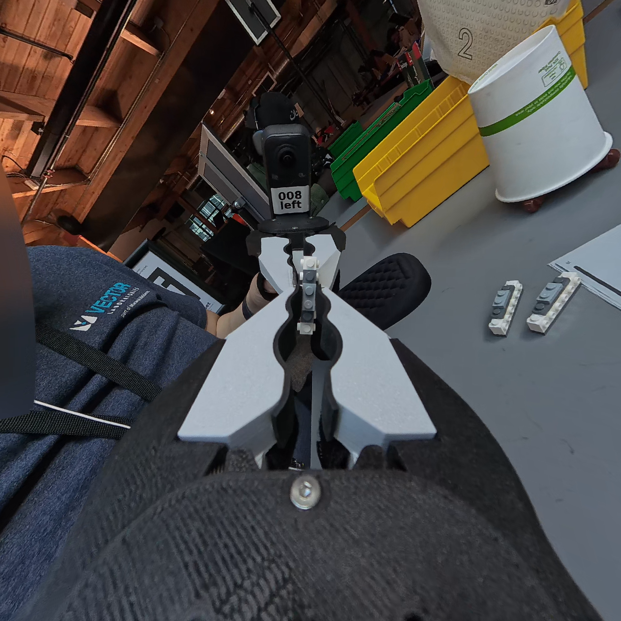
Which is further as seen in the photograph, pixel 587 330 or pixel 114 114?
pixel 114 114

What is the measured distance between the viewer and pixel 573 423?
5.74 inches

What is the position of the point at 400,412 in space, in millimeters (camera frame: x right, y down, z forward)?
(24, 27, 69)

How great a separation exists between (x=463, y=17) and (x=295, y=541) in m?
0.590

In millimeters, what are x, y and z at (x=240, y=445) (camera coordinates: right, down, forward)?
(-17, 33, 64)

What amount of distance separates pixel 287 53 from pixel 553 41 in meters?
2.350

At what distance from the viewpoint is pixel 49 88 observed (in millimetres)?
3127

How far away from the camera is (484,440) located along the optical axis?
6.3cm

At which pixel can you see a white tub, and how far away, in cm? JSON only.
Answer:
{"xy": [537, 124], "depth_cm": 22.1}

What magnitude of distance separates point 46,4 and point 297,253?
14.384ft

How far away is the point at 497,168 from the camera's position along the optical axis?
10.40 inches

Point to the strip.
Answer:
[307, 295]

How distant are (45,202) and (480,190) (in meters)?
6.637

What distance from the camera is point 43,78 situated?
2.982 m

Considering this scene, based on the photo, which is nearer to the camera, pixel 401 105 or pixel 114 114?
pixel 401 105

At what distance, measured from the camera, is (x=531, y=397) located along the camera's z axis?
167 mm

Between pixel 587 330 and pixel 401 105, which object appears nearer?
pixel 587 330

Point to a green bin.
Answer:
(369, 141)

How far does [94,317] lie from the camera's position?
0.839ft

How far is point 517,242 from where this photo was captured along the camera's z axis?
255 millimetres
